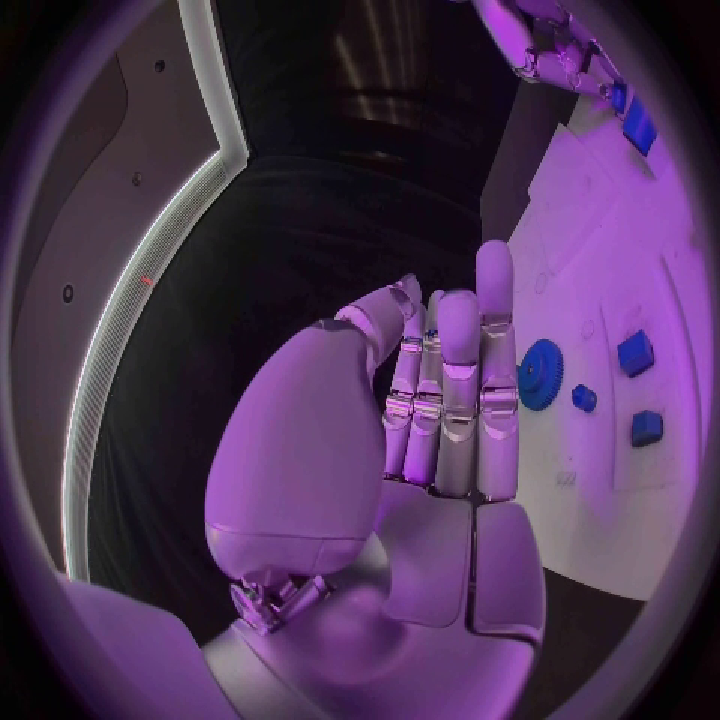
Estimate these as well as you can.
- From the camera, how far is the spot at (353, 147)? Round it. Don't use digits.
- Eighty-eight centimetres.
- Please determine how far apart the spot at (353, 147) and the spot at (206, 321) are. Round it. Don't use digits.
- One hundred two centimetres.
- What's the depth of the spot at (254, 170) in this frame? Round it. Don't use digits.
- Ninety-five centimetres.
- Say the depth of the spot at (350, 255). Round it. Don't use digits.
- Seventy-six centimetres.
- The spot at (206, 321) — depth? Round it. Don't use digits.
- Seventy centimetres.
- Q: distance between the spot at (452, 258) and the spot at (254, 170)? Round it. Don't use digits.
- One hundred twenty-four centimetres.
